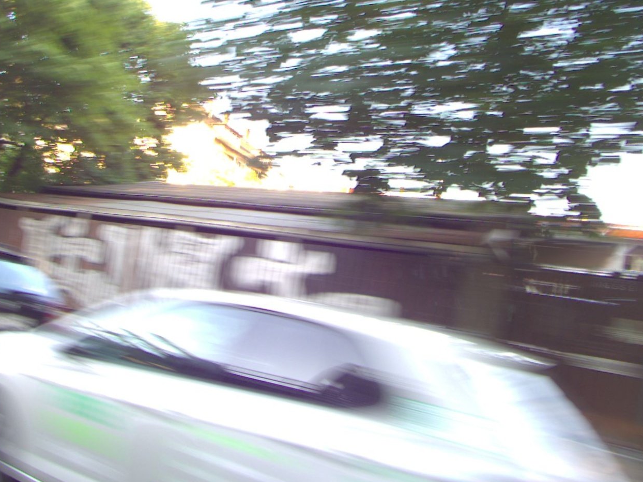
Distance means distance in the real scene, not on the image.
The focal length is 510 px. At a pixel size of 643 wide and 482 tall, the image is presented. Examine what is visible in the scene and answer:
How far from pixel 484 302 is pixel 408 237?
6.45 feet

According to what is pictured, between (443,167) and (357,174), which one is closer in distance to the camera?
(443,167)

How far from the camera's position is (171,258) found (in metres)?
8.12

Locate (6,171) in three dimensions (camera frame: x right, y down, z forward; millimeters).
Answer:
(-12016, -2587, 18320)

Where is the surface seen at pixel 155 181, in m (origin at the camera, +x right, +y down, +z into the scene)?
(-5.58, -1.92, 16.69)

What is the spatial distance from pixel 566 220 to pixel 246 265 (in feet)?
14.1

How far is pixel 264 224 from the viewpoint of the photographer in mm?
7811

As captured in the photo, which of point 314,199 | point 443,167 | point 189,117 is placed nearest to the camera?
point 189,117

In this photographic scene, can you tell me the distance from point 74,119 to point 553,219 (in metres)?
8.45

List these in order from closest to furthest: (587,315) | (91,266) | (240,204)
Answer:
(587,315)
(91,266)
(240,204)

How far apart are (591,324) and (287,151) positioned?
3.65m

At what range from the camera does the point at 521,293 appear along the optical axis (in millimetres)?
6037

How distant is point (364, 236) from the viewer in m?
6.73

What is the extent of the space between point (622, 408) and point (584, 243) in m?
2.38

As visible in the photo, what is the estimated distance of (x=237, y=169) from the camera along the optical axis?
18.9 ft

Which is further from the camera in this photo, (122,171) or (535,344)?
(122,171)

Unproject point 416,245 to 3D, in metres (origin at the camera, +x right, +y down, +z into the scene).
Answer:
(1.18, 0.06, 6.64)

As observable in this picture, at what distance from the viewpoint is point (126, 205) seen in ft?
32.1

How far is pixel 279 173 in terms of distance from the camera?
6.65 metres

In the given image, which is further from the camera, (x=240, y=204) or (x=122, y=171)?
(x=122, y=171)

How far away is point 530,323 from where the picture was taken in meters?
5.94

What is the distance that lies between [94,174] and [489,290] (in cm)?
1167

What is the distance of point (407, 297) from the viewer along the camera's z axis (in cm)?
651
